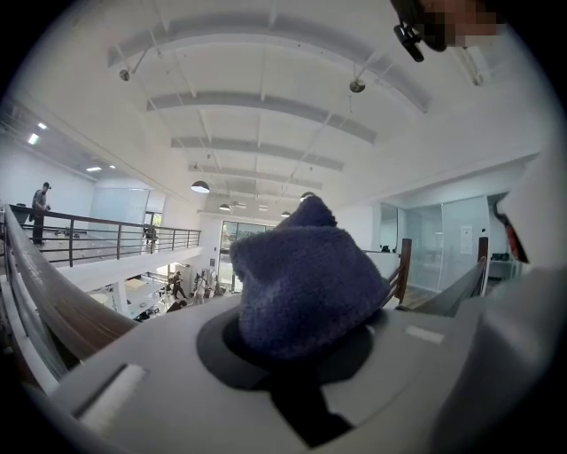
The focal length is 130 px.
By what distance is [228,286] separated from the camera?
18.059ft

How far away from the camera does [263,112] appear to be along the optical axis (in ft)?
5.608

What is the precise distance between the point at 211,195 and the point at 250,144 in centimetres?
342.8

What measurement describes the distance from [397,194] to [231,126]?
3212mm

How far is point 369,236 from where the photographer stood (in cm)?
236.1

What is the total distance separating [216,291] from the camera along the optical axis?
5110 mm

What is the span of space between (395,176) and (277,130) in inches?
89.27

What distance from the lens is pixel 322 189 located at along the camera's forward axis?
13.920 feet

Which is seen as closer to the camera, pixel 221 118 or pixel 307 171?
pixel 221 118

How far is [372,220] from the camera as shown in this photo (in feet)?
7.702

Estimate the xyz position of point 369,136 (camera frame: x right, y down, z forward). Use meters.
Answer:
(1.671, -1.747, 1.991)

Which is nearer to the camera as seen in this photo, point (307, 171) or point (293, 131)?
point (293, 131)

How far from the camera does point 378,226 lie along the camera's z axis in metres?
2.377

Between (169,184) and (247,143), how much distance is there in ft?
7.602

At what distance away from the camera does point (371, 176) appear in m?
2.223

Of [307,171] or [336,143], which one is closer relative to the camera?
[336,143]

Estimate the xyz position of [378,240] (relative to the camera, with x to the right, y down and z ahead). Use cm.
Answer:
(193.7, 27.2, 234.5)

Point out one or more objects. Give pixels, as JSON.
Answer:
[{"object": "handrail", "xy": [58, 305]}, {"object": "cloth", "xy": [306, 277]}]
